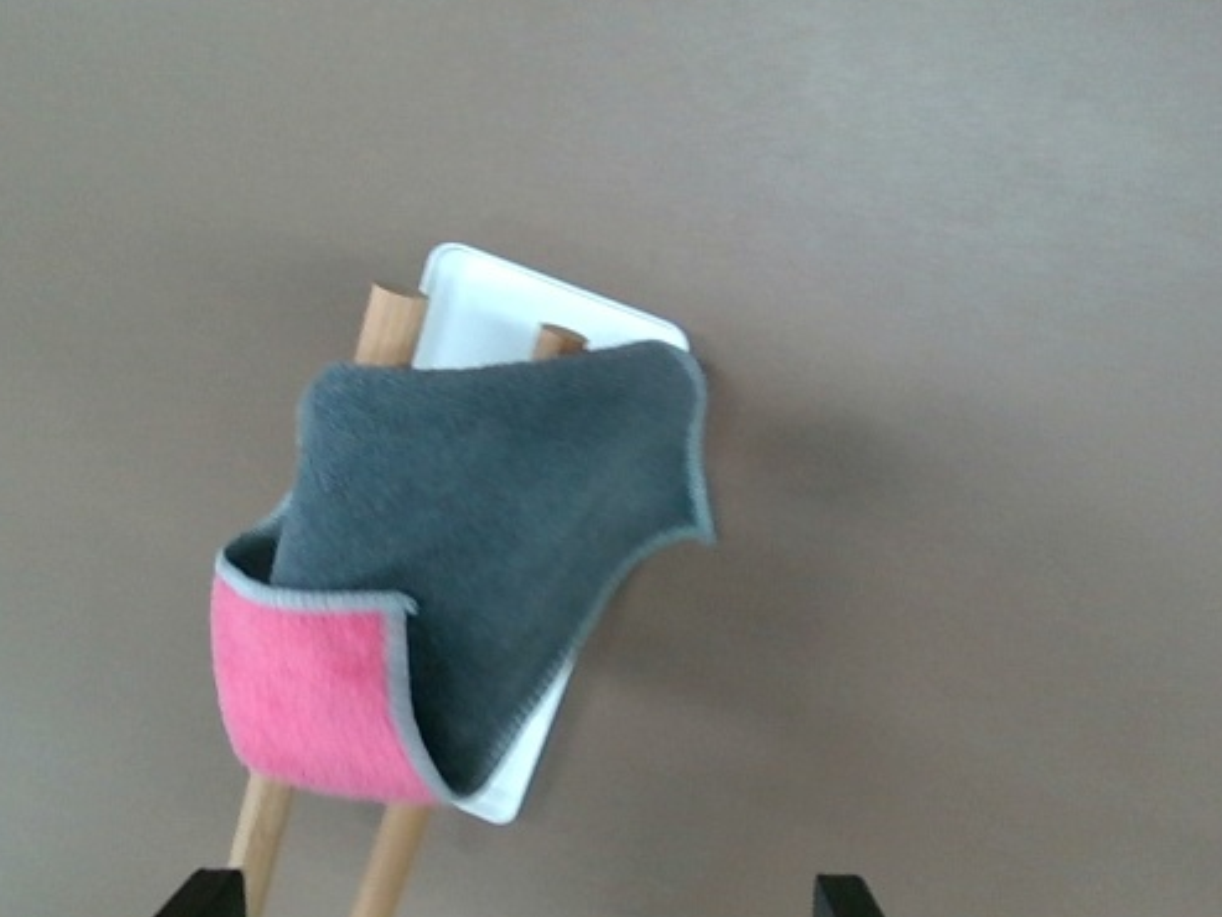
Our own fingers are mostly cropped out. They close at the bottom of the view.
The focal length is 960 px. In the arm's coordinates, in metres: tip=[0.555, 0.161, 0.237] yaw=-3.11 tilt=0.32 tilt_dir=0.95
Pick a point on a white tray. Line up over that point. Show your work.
White tray: at (492, 306)
Where the gripper would land: (676, 510)
Gap right in the picture ≈ -0.076 m
Gap up in the picture ≈ 0.071 m
Picture right, in the arm's axes = (cos(yaw), sin(yaw)) = (cos(-3.11), sin(-3.11)) = (-1.000, -0.032)
Picture up, in the arm's axes = (-sin(yaw), cos(yaw)) = (0.032, -1.000)
Move = gap right × picture right + gap up × picture up = -0.076 × (-1.000, -0.032) + 0.071 × (0.032, -1.000) = (0.078, -0.069) m
Target = tip + move = (0.555, 0.161) + (0.078, -0.069) = (0.633, 0.092) m
Distance to move = √(0.078² + (-0.069)²) = 0.104 m
Lined up before moving (within 0.02 m)? 0.104 ≥ 0.02, so no
